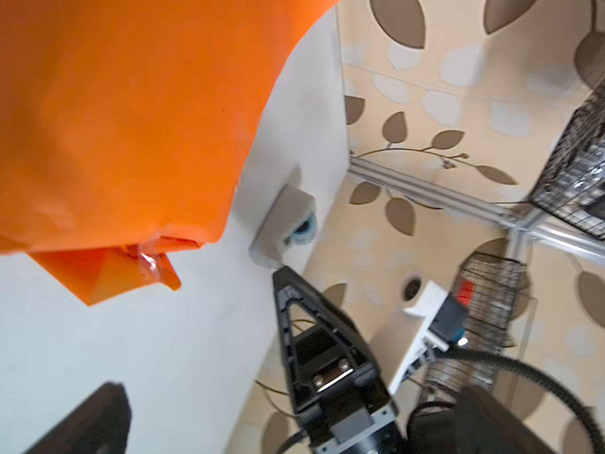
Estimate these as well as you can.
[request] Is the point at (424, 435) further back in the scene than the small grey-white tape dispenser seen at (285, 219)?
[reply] No
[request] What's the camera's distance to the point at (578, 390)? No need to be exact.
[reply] 70 cm
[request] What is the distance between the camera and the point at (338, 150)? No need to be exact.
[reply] 72 cm
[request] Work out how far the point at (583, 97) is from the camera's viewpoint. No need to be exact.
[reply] 47 cm
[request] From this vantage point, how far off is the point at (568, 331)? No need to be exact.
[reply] 73 cm
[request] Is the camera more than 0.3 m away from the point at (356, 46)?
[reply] Yes
